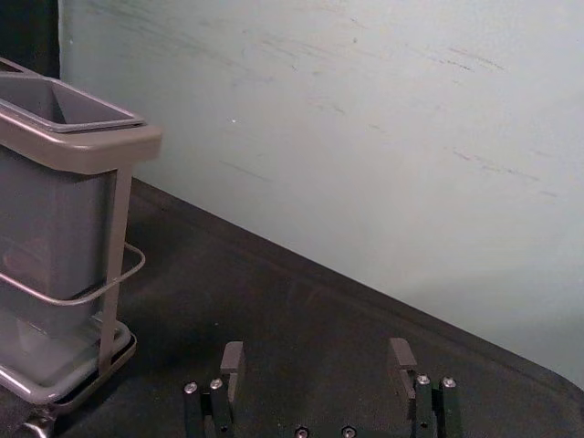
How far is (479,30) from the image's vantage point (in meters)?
0.541

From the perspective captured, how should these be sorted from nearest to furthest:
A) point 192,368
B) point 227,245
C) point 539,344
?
point 192,368
point 227,245
point 539,344

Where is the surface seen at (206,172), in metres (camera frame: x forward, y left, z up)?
(0.780, 0.184, 0.104)

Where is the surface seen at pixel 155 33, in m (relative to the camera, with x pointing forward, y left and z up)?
(0.703, 0.268, 0.368)

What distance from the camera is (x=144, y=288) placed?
1.056 feet

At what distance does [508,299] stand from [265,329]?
0.568 meters

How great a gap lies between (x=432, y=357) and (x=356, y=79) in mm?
467

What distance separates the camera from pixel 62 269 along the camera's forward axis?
17.2cm

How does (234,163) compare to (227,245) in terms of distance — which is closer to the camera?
(227,245)

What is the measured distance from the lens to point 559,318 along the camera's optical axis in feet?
2.165

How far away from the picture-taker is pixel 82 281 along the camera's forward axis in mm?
187

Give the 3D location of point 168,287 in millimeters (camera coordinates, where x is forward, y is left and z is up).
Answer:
(330, 113, -63)

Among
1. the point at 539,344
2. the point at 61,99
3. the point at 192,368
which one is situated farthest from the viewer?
the point at 539,344

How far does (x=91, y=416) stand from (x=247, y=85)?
601 millimetres

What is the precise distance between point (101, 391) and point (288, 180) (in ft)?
1.785

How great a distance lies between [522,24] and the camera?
1.715ft

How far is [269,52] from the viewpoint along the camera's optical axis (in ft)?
2.134

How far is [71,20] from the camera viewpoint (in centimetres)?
74.9

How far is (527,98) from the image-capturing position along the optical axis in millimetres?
552

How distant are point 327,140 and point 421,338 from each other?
0.417 metres

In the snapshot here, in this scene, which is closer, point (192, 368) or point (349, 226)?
point (192, 368)

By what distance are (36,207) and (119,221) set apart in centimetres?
3.5

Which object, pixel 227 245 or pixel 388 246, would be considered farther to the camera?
pixel 388 246
